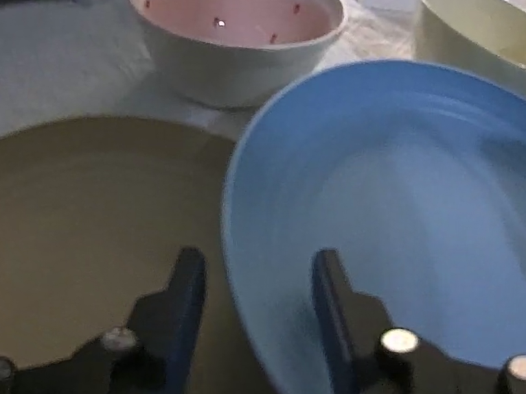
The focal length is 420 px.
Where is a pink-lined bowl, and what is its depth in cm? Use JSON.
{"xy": [234, 16], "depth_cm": 26.8}
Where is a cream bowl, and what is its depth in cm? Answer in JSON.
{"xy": [486, 35], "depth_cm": 27.6}
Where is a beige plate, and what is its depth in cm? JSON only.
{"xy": [37, 234], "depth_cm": 15.5}
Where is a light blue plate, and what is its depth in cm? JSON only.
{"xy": [450, 229], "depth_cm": 16.6}
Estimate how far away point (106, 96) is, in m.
0.225
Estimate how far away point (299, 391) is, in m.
0.093
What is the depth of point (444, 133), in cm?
19.3
